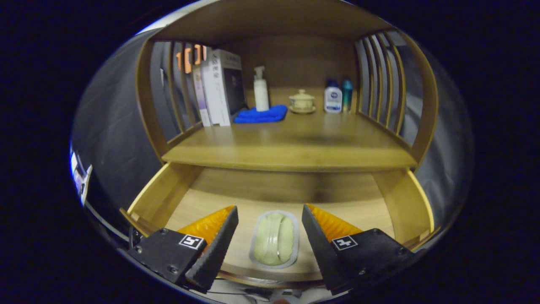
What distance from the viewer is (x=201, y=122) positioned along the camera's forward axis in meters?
0.377

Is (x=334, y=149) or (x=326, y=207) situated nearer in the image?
(x=334, y=149)

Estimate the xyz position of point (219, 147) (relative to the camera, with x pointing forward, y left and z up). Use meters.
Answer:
(0.250, 0.106, 0.016)

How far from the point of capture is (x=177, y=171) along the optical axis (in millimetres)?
266

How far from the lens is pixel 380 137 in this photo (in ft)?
0.794

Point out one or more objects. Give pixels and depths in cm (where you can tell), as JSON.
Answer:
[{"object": "small lidded ceramic cup", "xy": [301, 101], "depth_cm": 37.9}, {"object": "folded blue cloth", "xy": [261, 115], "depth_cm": 36.2}, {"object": "clear plastic wrapper", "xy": [274, 240]}, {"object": "countertop stand upright books", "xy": [217, 89], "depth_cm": 30.2}, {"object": "white pump bottle", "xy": [260, 90], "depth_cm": 40.1}]

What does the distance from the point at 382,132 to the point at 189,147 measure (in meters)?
0.477

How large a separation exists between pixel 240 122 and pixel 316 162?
0.881 ft

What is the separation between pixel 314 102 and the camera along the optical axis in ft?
1.451

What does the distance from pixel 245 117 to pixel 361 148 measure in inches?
12.05

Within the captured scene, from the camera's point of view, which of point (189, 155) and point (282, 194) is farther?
point (282, 194)

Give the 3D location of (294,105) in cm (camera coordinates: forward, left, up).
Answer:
(40.1, -6.5, 17.8)

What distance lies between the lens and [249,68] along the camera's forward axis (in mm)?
389

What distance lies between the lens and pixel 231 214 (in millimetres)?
119

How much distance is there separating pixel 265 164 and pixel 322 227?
123 millimetres

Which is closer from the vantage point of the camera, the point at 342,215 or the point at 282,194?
the point at 342,215

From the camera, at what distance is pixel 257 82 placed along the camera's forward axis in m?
0.386

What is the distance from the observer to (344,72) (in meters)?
0.343
